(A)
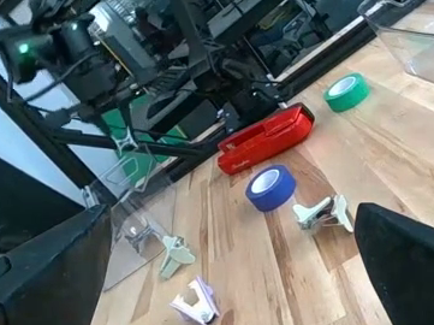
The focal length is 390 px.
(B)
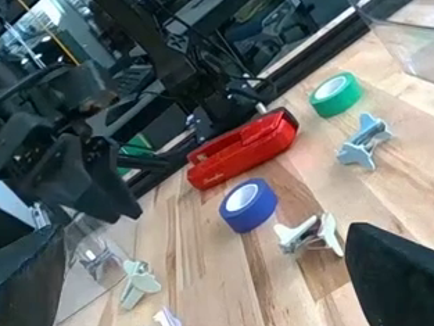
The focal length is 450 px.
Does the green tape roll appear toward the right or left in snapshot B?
right
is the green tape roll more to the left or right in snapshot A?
right
